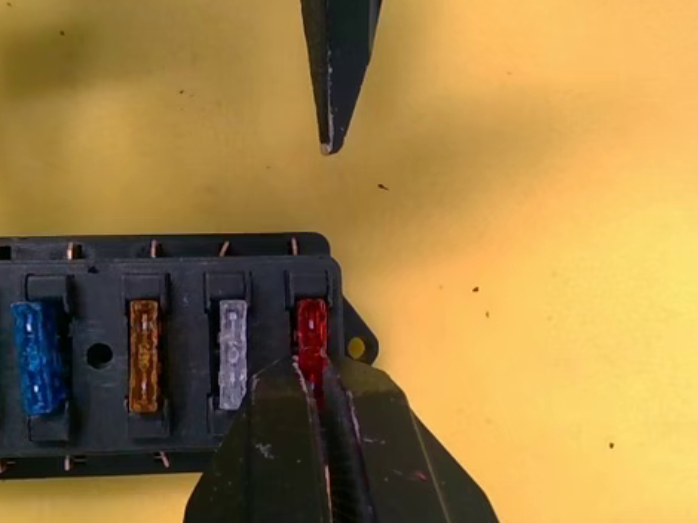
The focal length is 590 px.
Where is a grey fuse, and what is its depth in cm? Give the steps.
Position in the image: (232, 335)
Edge pixels: (233, 300), (233, 409)
Size in the image = 409 - 300 = 109 px
Physical size: about 2.1 cm
Depth = focal length * physical size / size in the image = 590 * 2.1 / 109 = 11.4 cm
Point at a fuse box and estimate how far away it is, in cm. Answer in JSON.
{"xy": [76, 355], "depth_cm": 11.5}
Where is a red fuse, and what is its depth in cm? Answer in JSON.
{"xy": [311, 311], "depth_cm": 11.3}
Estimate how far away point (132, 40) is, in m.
0.137
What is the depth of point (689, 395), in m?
0.142
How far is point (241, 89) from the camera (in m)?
0.138
